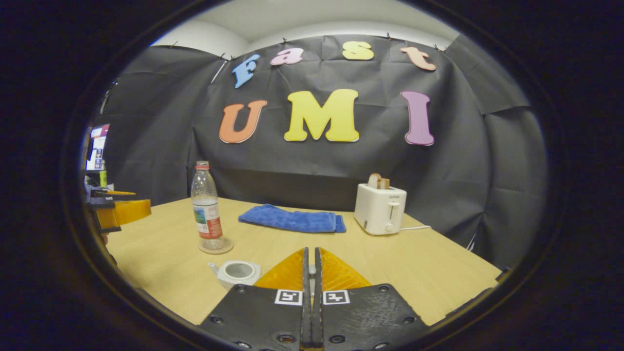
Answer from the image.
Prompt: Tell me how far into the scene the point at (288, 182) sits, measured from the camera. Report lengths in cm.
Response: The camera is 74.5 centimeters from the point at (288, 182).

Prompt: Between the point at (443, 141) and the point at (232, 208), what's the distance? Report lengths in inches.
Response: Estimated: 42.1 inches.

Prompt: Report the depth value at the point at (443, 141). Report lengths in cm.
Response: 53.9 centimeters, roughly.

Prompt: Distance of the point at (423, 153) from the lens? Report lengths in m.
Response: About 0.590 meters.

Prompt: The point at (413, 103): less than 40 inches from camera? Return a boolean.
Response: True

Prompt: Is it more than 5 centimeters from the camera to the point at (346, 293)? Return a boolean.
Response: True

